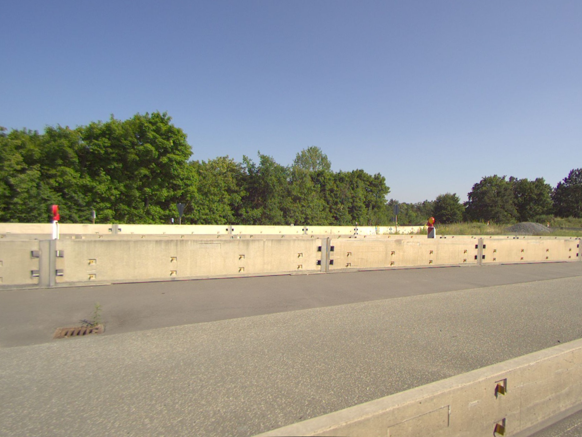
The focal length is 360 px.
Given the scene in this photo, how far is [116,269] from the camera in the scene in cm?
739

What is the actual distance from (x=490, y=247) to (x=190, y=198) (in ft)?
91.3

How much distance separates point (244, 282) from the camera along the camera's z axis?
773cm

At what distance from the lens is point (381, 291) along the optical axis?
7.06 meters

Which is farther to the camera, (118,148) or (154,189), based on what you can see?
(154,189)

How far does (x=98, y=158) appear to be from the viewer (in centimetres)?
2648

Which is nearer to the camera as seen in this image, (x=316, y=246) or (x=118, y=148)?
(x=316, y=246)

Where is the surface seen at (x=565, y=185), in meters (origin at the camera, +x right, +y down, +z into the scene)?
(56.53, -6.51, 70.82)

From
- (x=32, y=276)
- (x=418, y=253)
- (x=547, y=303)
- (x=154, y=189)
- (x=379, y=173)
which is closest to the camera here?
(x=547, y=303)

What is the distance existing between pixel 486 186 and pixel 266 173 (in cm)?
5826

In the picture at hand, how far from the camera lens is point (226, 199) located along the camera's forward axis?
1296 inches

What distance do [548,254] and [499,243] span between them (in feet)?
9.69

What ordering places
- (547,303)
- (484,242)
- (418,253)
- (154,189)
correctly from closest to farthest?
1. (547,303)
2. (418,253)
3. (484,242)
4. (154,189)

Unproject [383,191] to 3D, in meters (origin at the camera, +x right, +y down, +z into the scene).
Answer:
(19.91, -5.67, 75.65)

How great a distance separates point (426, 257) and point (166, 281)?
749 cm

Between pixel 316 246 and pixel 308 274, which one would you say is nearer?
pixel 308 274

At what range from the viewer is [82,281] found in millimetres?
7095

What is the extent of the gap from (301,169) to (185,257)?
139 ft

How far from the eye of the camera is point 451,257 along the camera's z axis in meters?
11.3

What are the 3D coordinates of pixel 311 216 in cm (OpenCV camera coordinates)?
(233, -21, 3939)

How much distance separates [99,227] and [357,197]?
4154 cm

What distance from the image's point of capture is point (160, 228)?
18.1 meters

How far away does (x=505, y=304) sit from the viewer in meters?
6.14
